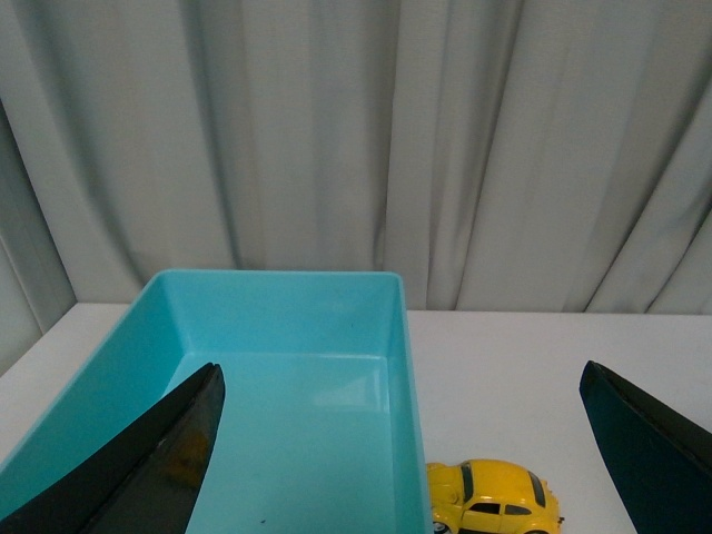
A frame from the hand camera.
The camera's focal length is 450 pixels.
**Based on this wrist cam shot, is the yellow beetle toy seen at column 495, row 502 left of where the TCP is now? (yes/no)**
no

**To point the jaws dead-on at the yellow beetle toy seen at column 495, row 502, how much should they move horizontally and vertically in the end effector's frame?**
Move 8.6 centimetres right and 21.4 centimetres down.

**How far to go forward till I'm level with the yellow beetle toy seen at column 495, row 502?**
10.4 centimetres in the pointing direction.

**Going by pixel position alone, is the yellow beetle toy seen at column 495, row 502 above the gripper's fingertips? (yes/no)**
No.

